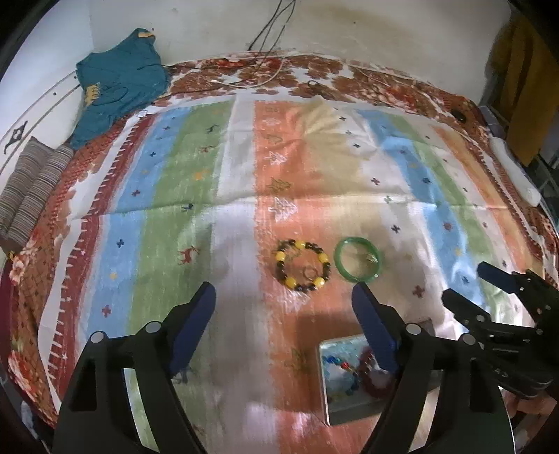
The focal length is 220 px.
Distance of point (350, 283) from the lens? 28.6 centimeters.
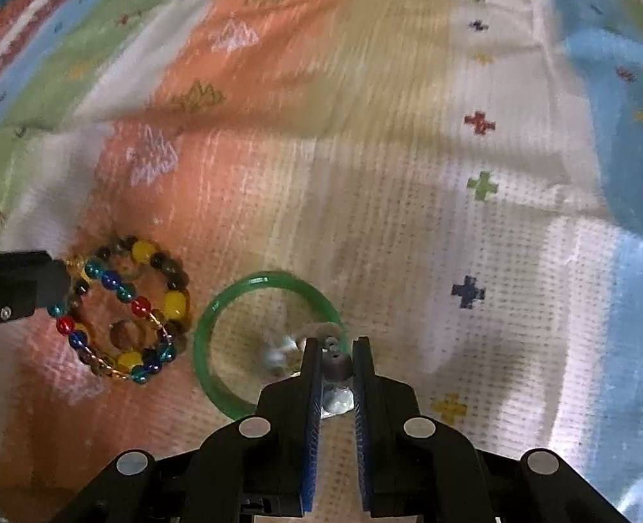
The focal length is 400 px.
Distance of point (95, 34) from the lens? 31.0 centimeters.
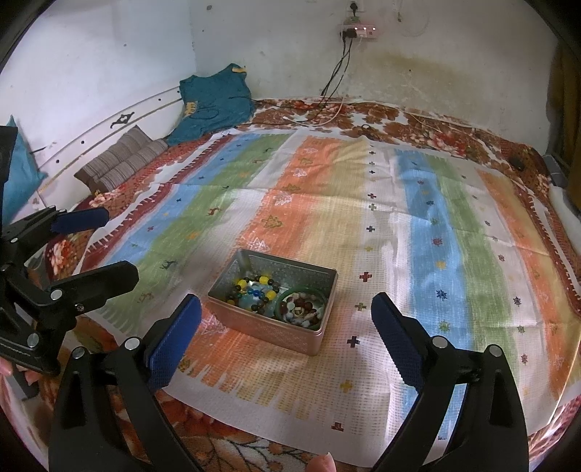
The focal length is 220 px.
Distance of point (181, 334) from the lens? 8.3 centimeters.
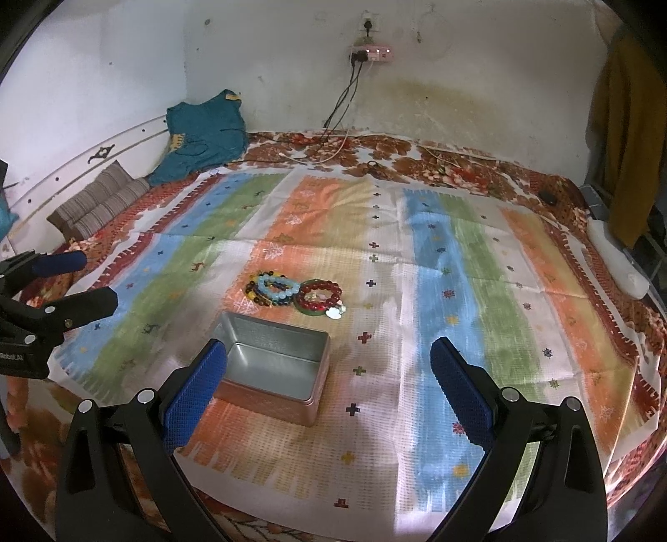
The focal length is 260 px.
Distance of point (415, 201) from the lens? 68.6 centimeters.
